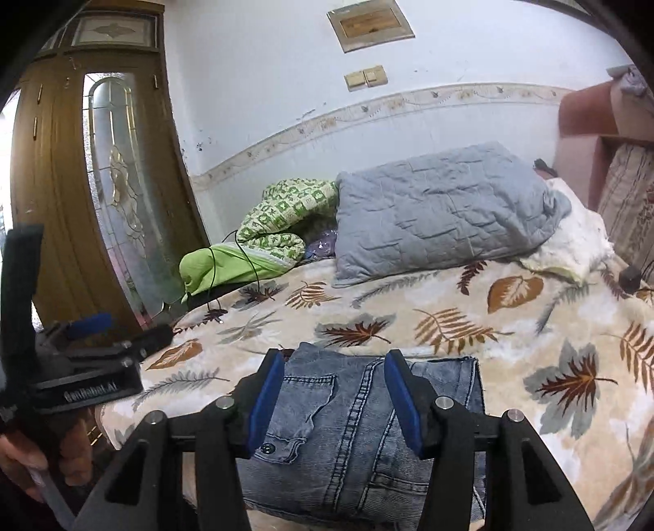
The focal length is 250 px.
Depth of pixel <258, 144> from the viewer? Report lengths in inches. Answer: 40.8 in
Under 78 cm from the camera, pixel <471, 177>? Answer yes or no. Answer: yes
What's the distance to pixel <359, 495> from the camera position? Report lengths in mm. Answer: 147 mm
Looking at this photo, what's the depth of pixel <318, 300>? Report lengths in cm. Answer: 60.3 cm
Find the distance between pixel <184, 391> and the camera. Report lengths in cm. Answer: 36.7 cm
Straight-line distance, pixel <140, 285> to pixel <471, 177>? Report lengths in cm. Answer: 130.2 cm
